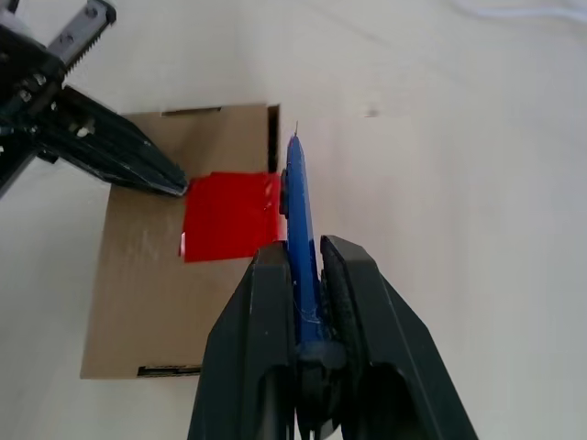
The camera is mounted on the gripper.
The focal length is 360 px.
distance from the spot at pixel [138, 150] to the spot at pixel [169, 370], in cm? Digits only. 10.0
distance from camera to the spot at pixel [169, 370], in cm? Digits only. 14.6
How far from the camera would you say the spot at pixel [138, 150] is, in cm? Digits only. 16.9
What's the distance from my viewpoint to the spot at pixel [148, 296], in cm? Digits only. 16.0
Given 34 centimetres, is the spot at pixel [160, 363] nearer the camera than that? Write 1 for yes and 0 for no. 1
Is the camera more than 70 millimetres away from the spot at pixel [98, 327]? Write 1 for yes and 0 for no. 1
